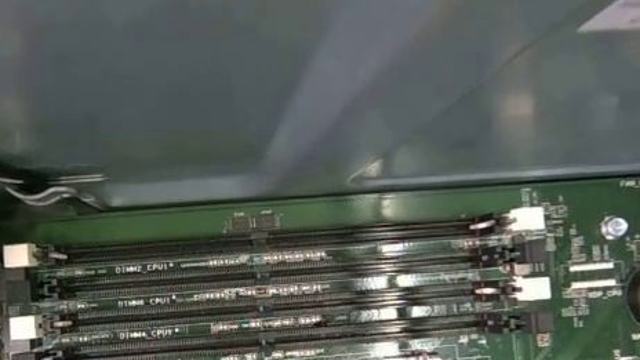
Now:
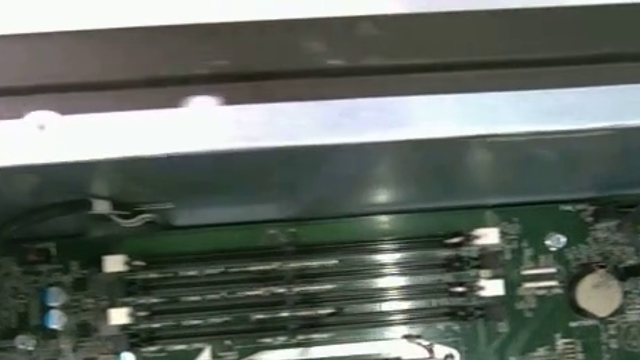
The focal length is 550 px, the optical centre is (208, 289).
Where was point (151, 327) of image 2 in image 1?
[75, 342]
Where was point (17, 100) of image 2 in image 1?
out of view
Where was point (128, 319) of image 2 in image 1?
[38, 332]
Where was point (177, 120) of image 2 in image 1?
out of view
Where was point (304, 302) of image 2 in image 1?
[281, 308]
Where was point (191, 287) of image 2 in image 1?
[129, 288]
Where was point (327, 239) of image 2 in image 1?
[312, 224]
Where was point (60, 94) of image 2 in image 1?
out of view
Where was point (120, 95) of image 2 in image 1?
out of view
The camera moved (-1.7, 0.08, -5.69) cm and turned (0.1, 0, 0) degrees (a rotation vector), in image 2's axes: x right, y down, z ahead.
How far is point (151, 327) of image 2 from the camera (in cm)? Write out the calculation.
Same point in image 1: (75, 342)
Lens distortion: small
Corrected for the turn = (75, 342) rotated by (-0.1, 0, 0) degrees = (75, 343)
Parallax in x = 75 − 151 = -76 px
Pixels from centre = 75 − 208 = -133 px
Depth = (focal length × move right − pixels from centre × move ahead) / parallax = (550 × (-1.7) − (-133) × (-5.69)) / (-76) = (-935 − 756.77) / (-76) = -1691.77 / (-76) = 22.3 cm
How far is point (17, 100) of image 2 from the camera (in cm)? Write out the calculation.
Same point in image 1: out of view, so can't triangulate
Depth ≈ 7.8 cm
